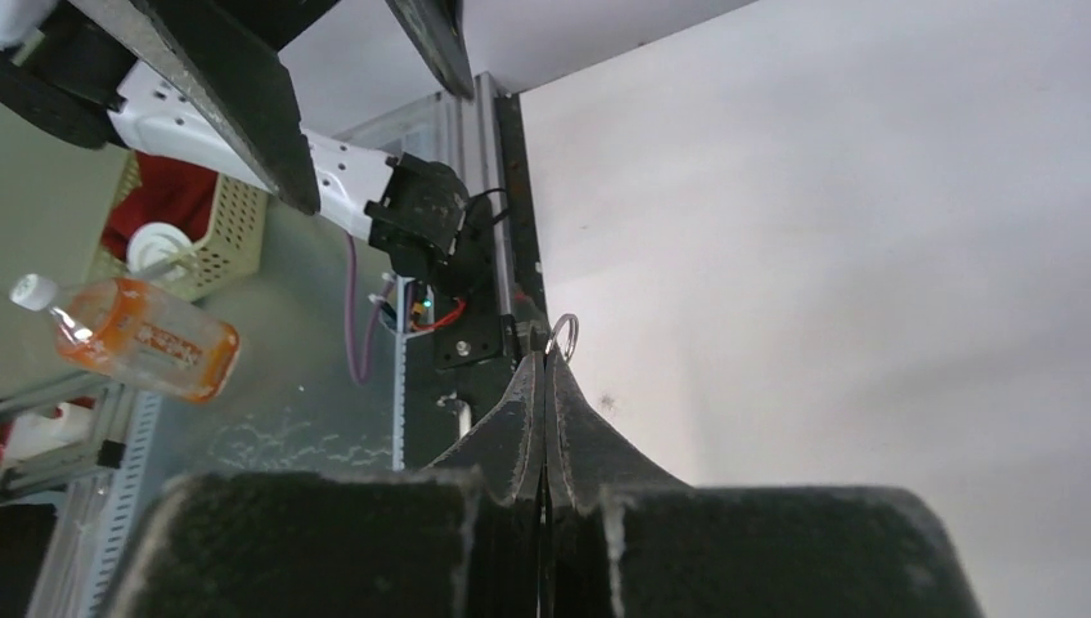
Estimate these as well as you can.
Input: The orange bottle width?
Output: 9.5 cm
